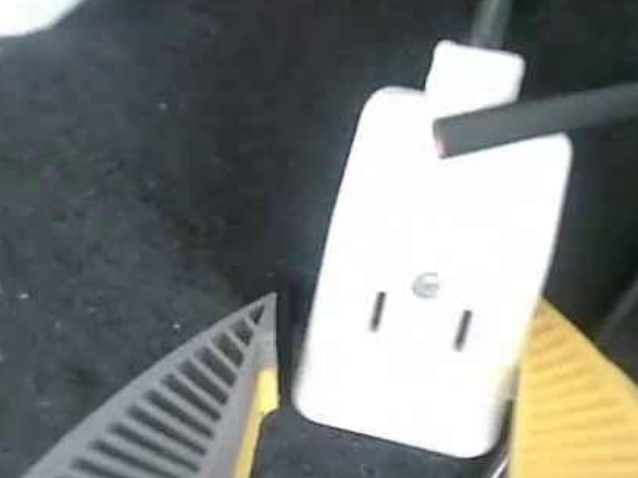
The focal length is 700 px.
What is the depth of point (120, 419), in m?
0.093
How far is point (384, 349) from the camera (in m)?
0.104
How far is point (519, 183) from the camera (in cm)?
9.7
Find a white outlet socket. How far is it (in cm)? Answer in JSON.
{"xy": [440, 294], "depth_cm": 10.2}
